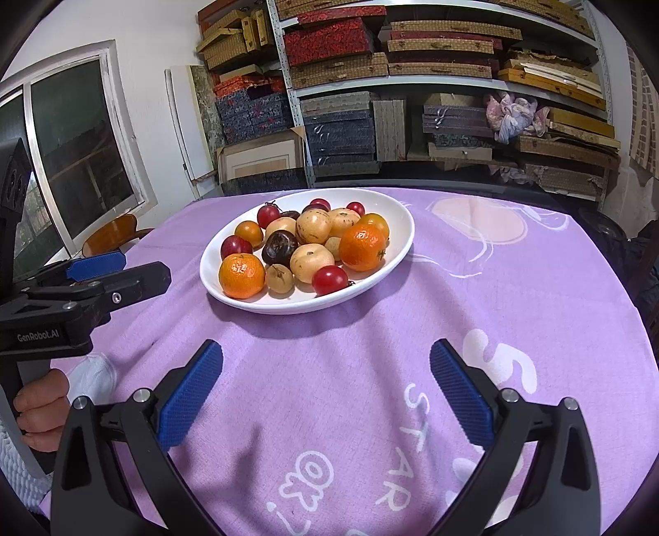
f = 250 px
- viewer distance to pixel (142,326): 26 centimetres
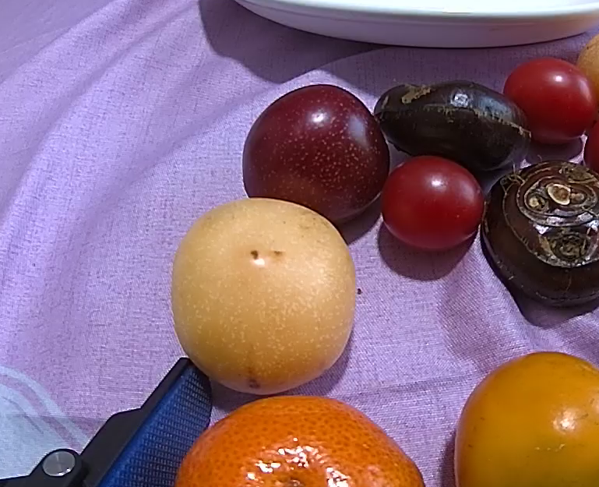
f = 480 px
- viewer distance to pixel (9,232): 16 centimetres
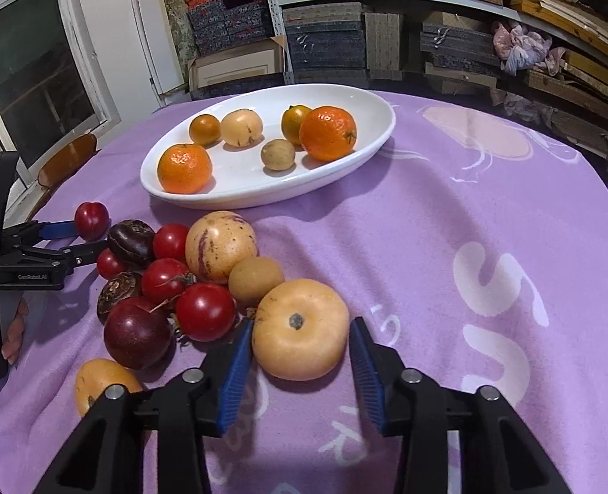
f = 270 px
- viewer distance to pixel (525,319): 10 centimetres
